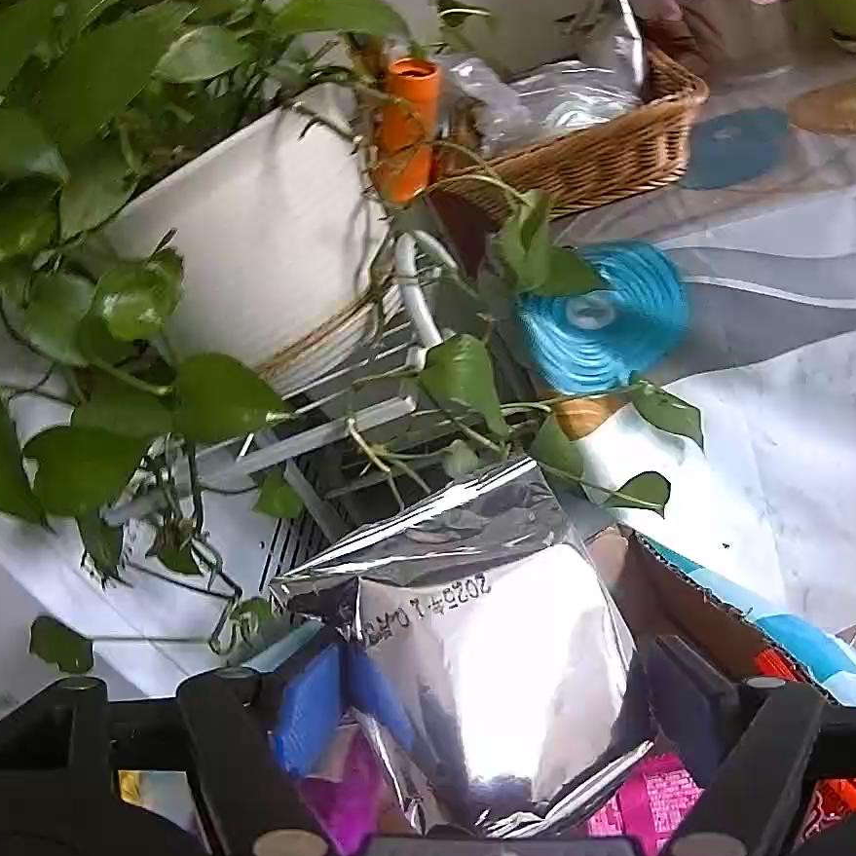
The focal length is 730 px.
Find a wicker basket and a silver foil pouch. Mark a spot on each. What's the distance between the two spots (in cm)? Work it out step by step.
Wicker basket: pixel (633, 152), depth: about 42.9 cm
Silver foil pouch: pixel (499, 711), depth: about 11.5 cm
Gap across the image: about 24.9 cm
Depth gap = 42.9 - 11.5 = 31.4 cm
Straight-line distance = sqrt(gap across the image^2 + depth gap^2) = sqrt(24.9^2 + 31.4^2) = 40.1 cm
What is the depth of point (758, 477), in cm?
49.7
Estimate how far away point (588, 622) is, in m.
0.123
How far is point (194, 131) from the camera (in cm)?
33.0
